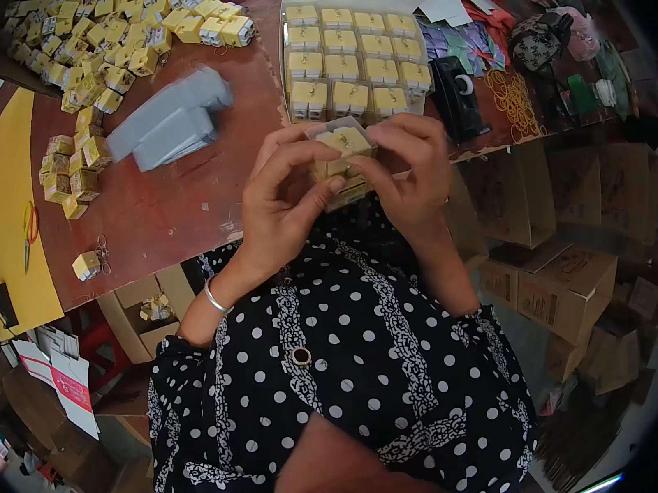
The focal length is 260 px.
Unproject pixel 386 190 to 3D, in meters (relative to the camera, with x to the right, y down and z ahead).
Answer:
(0.051, -0.049, 0.218)

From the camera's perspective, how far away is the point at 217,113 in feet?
1.096

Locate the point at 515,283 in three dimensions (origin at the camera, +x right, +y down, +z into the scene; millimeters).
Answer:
(852, 173, 923)

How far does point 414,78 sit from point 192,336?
47.1 cm

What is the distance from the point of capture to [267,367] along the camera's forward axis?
20.2 centimetres

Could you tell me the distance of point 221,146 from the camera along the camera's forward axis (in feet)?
1.145

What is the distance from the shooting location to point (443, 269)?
28.5 cm

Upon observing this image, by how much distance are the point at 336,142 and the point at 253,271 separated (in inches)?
5.83

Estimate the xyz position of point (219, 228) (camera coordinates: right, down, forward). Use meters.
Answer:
(-0.170, -0.027, 0.369)

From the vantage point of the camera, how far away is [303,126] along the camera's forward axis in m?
0.221

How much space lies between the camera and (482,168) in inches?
36.57

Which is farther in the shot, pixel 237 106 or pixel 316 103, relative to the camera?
pixel 237 106

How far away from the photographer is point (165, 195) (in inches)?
13.58

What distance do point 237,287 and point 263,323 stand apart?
0.192 ft

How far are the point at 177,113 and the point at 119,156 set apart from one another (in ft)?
0.412

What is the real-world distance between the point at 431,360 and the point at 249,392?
0.160 meters

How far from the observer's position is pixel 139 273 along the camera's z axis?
355 millimetres

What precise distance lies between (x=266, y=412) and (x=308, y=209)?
17.9 centimetres

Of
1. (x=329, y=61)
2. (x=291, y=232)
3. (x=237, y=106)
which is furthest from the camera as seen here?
(x=237, y=106)

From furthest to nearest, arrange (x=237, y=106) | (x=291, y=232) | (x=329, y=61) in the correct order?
1. (x=237, y=106)
2. (x=329, y=61)
3. (x=291, y=232)

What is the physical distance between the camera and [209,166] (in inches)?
13.79

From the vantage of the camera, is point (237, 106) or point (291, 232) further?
point (237, 106)

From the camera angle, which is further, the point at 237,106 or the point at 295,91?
the point at 237,106
